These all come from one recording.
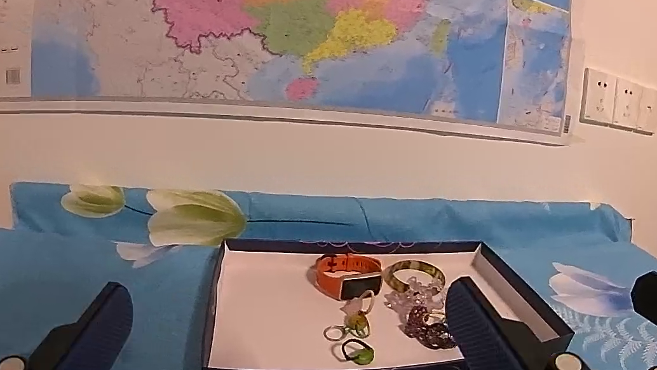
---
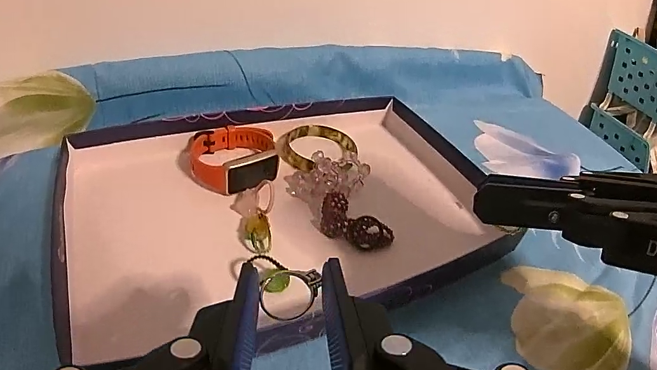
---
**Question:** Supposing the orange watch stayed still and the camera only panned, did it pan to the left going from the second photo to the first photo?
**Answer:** Yes.

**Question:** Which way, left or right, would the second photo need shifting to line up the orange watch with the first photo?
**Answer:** Right.

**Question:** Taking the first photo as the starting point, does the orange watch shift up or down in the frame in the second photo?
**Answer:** Up.

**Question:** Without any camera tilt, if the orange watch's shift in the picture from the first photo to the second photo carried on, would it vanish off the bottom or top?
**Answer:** Top.

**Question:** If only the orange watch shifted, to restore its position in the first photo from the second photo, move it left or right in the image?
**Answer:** Right.

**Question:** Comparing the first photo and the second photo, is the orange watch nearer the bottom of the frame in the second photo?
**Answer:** No.

